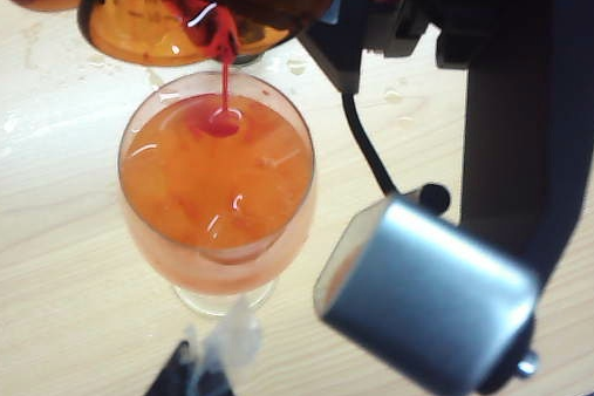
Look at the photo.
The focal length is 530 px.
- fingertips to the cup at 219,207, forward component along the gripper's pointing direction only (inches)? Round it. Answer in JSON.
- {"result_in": 3}
